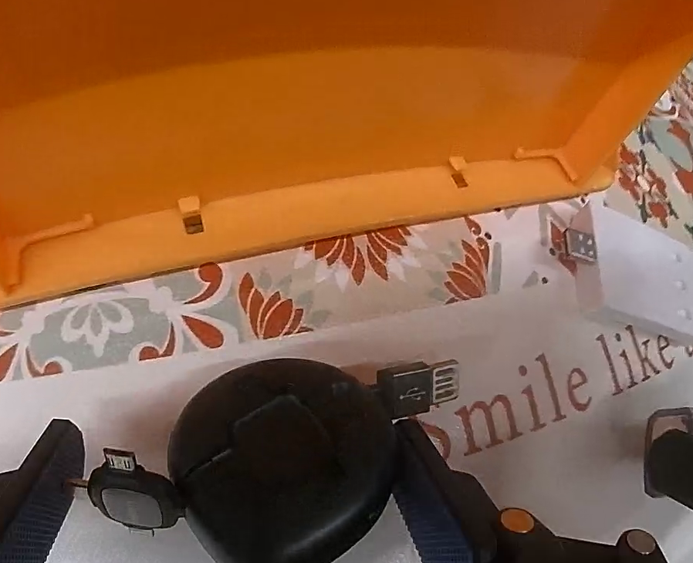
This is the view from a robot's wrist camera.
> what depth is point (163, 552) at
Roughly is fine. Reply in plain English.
The camera is 0.11 m from point (163, 552).
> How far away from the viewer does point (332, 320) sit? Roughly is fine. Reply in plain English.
Depth: 0.15 m.
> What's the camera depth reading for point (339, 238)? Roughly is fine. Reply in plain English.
It's about 0.16 m away.
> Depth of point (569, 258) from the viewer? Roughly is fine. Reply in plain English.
Close to 0.19 m.
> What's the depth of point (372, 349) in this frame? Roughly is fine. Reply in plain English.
About 0.15 m.
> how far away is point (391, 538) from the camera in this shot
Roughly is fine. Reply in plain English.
The camera is 0.13 m from point (391, 538).
